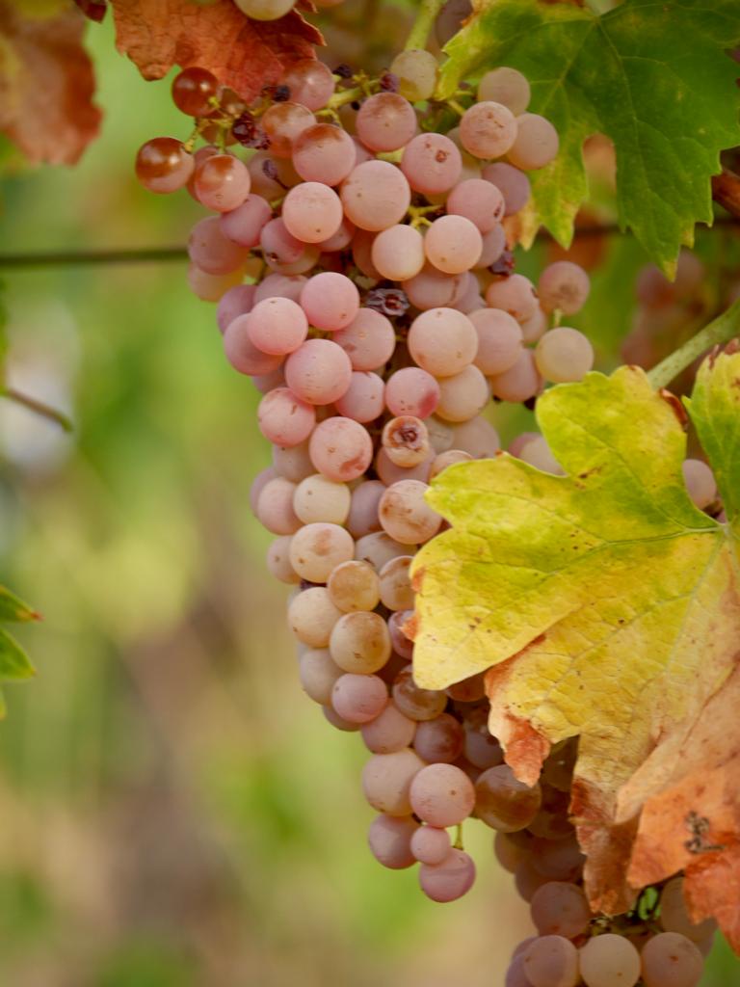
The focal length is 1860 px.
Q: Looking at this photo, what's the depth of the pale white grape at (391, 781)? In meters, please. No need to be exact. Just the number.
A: 0.42
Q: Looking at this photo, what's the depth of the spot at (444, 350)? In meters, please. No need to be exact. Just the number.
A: 0.42
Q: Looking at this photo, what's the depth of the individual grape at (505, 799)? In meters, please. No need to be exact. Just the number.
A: 0.41
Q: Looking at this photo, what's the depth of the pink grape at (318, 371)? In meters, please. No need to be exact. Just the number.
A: 0.41
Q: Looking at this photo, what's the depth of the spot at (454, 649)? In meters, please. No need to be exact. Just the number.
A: 0.39
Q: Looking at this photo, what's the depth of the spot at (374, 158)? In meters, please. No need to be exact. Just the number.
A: 0.43
